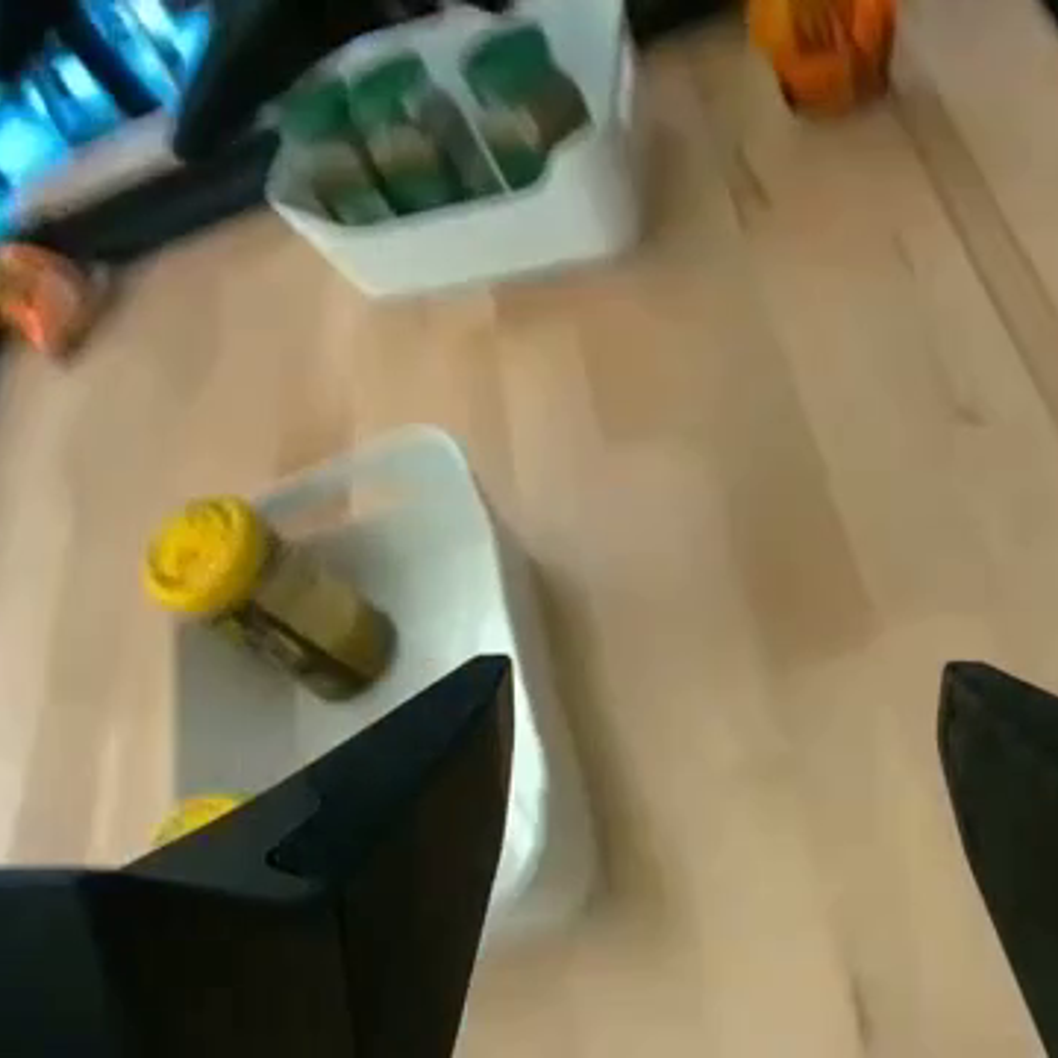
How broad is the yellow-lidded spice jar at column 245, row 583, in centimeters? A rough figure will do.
Around 4 cm, I'd say.

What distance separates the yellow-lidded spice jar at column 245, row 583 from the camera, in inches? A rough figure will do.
It's 14 in away.

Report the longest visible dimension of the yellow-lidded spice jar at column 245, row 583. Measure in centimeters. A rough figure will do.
Best guess, 11 cm.

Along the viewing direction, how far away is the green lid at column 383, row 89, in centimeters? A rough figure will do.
It's 49 cm away.

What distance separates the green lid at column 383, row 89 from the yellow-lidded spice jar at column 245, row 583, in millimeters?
I'd say 282 mm.

